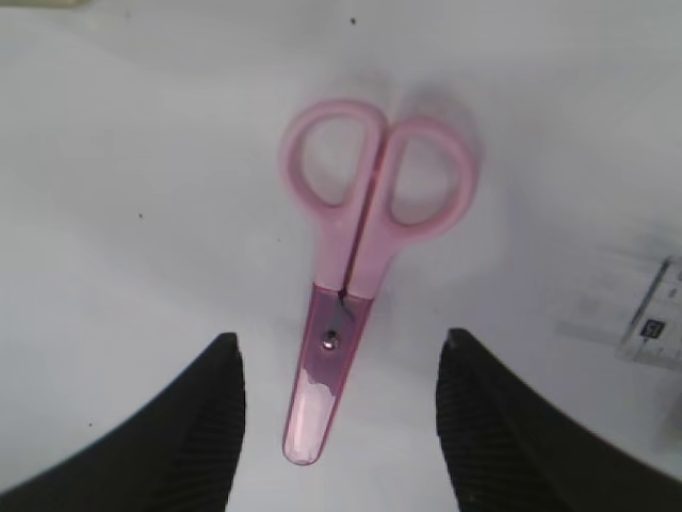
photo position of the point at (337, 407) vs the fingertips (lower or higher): lower
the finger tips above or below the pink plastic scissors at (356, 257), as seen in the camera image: below
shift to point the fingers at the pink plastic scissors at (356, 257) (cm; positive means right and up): 0.6, 0.4
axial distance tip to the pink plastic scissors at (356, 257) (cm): 3.8
